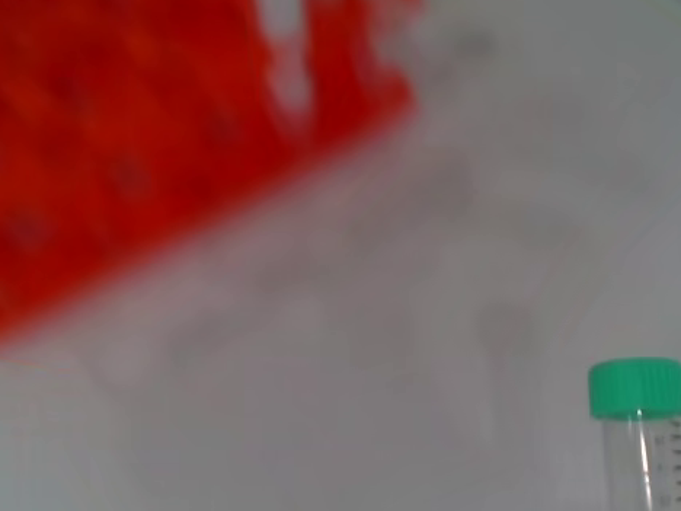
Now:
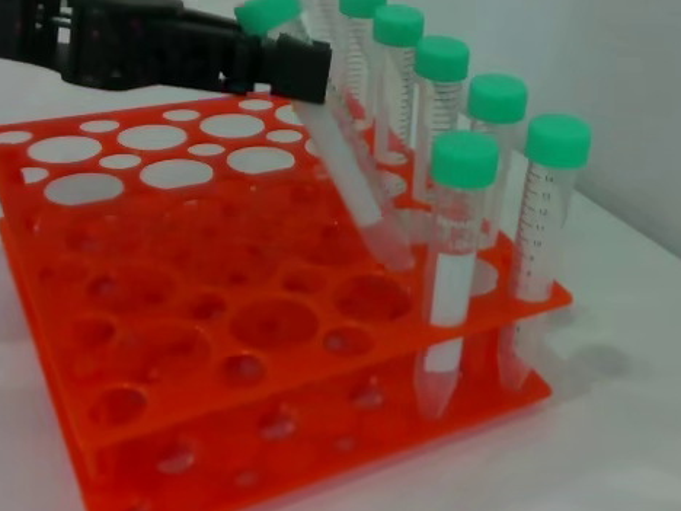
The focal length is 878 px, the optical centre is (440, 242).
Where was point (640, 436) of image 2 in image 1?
[551, 204]
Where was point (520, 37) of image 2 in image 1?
out of view
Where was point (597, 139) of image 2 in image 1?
out of view
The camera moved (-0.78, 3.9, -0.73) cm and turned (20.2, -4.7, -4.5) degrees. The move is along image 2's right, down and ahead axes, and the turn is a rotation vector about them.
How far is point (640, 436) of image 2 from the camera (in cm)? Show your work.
Same point in image 1: (551, 204)
Lens distortion: small
Without the rotation = (551, 204) rotated by (-20.2, 4.7, 4.5) degrees = (623, 537)
Disparity in y = 537 - 436 = 101 px
Pixels from centre = 537 - 242 = 295 px
Depth = (focal length * move down - pixels from centre * move ahead) / disparity = (878 * 3.9 - 295 * (-0.73)) / 101 = (3424.2 - (-215.35)) / 101 = 3639.55 / 101 = 36.0 cm
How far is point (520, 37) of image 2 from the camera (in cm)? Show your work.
Same point in image 1: out of view, so can't triangulate
Depth by eye ~ 52.9 cm
